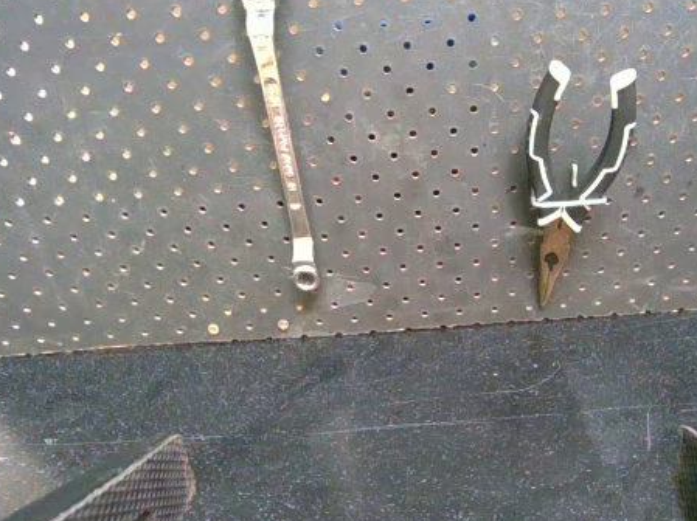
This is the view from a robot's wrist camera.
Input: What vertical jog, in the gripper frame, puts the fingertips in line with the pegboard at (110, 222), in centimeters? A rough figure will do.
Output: Go 4 centimeters down.
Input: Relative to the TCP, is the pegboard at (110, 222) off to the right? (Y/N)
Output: N
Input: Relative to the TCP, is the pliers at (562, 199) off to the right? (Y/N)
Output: Y
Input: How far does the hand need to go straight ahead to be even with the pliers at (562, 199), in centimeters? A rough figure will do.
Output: The pliers at (562, 199) is 25 centimeters ahead.
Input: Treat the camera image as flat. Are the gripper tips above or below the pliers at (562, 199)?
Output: The gripper tips appear below the pliers at (562, 199) in the camera image.
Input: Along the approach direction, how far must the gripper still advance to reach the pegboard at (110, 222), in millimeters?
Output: 232 millimeters ahead.
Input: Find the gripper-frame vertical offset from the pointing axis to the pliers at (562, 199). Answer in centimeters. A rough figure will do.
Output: Move the gripper 3 centimeters down.
